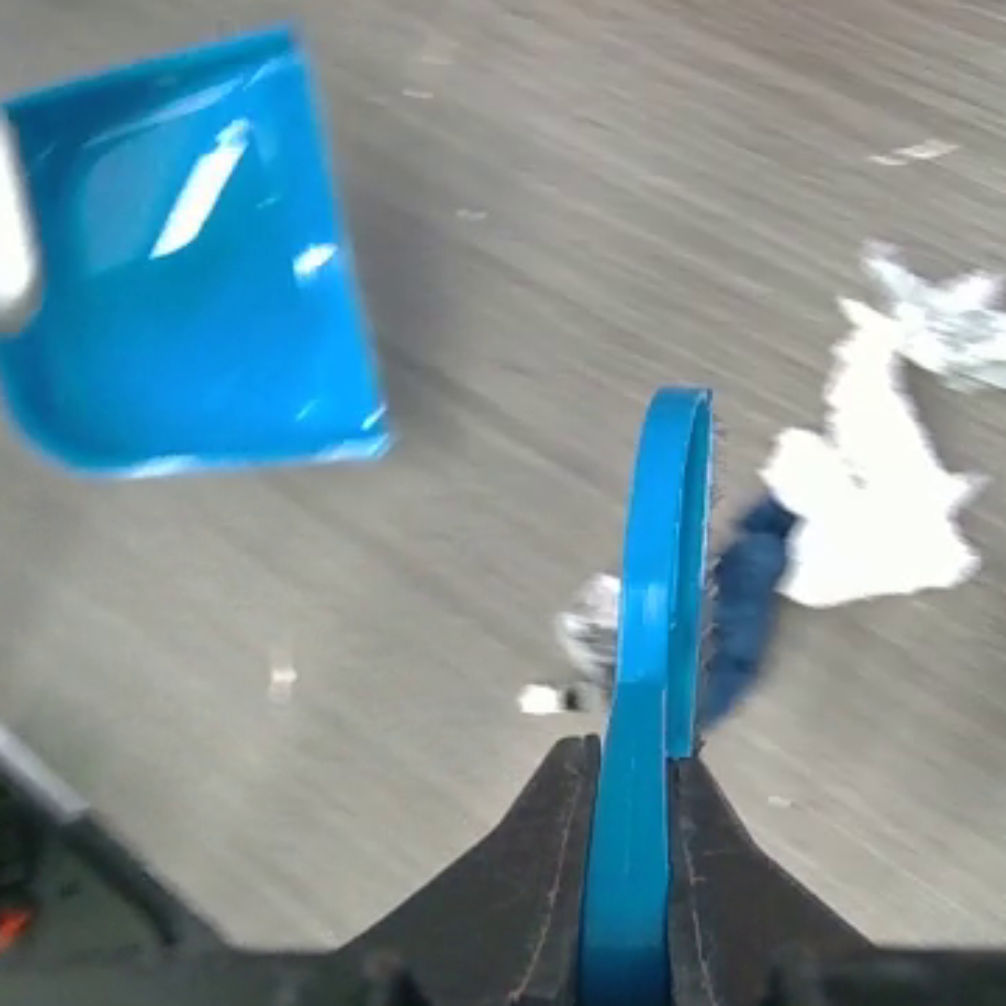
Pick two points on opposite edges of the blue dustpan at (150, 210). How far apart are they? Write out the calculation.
True span ≈ 11.9 cm
Endpoints: (119, 70), (207, 466)
Span in the image = √((207 - 119)² + (466 - 70)²) = 406 px
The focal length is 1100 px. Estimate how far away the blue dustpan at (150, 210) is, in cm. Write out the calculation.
Distance from the camera = focal length × true span / span in the image = 1100 × 11.9 / 406 = 32.2 cm
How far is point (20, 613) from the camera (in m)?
0.47
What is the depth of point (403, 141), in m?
0.41
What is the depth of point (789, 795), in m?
0.36
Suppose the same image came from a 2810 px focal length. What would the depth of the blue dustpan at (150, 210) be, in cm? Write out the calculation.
Distance from the camera = focal length × true span / span in the image = 2810 × 11.9 / 406 = 82.4 cm
